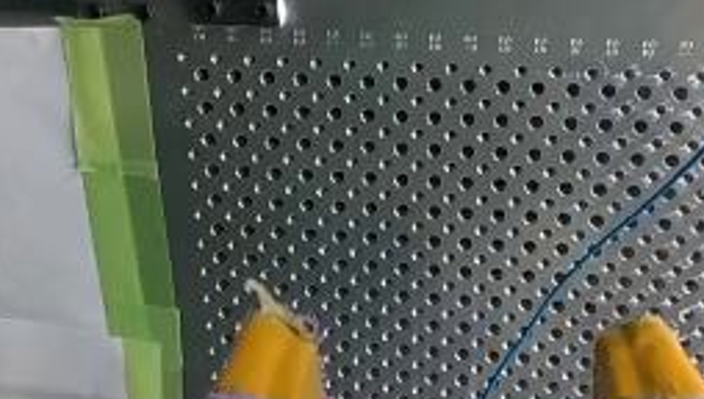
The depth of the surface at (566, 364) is 53.0 cm.
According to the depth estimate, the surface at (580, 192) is 48.8 cm from the camera.
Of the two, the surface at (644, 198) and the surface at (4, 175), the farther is the surface at (4, 175).
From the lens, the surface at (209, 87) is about 51.5 cm away.
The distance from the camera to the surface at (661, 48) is 44.9 cm.
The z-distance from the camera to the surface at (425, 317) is 54.0 cm.
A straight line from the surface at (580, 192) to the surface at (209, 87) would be 23.2 cm long.
